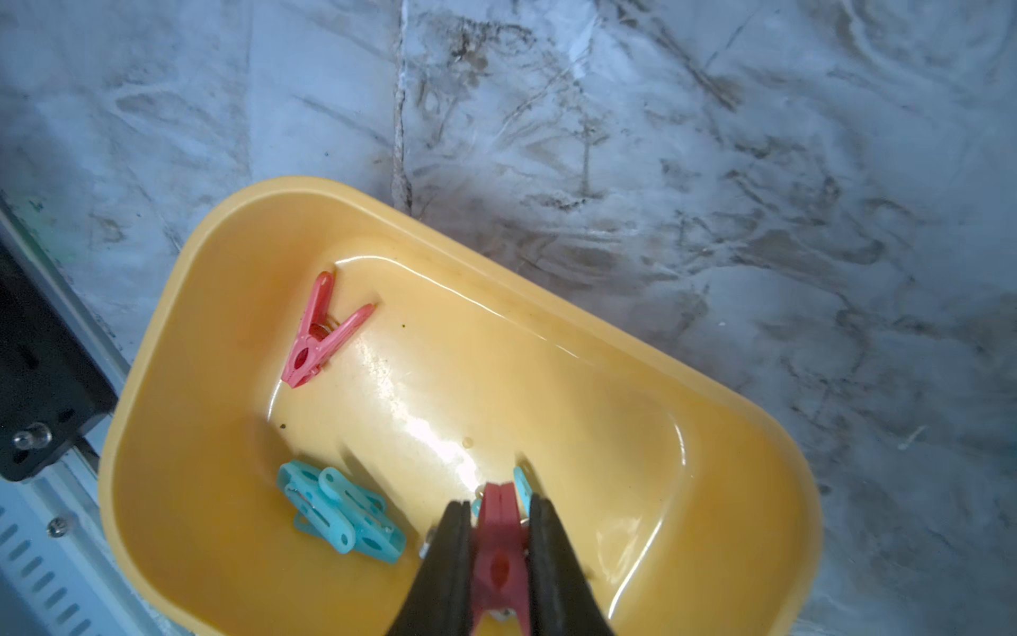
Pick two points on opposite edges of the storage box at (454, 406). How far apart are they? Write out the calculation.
Physical span ~ 22.6 cm
Edges: (118, 406), (756, 406)
Span in the image = 756 - 118 = 638 px
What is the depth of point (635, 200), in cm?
18.2
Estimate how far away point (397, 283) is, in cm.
18.6
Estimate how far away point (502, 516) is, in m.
0.086
